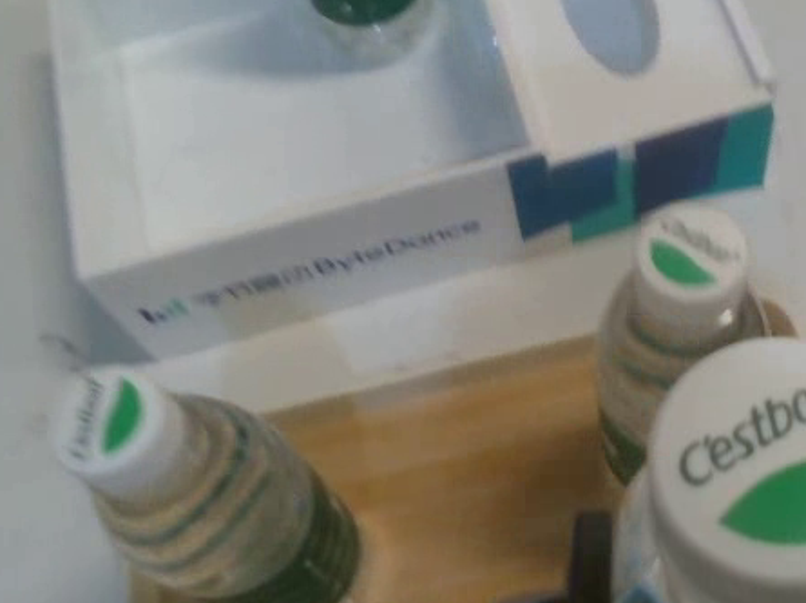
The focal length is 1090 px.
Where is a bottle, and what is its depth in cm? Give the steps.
Pixel: (211, 504)
Edges: (163, 585), (252, 417)
Apparent size = √((252 - 163)² + (585 - 417)²) = 190 px
Real size ≈ 5.9 cm
Depth = focal length × real size / apparent size = 1090 × 5.9 / 190 = 33.8 cm
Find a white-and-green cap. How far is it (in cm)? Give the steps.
Pixel: (692, 247)
Edges: (690, 203), (690, 337)
Apparent size = 337 - 203 = 134 px
Real size ≈ 3.8 cm
Depth = focal length × real size / apparent size = 1090 × 3.8 / 134 = 30.9 cm
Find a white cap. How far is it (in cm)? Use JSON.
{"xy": [781, 468], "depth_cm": 14.5}
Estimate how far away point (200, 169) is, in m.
0.56
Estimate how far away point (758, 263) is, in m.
0.52
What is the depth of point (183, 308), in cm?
48.4
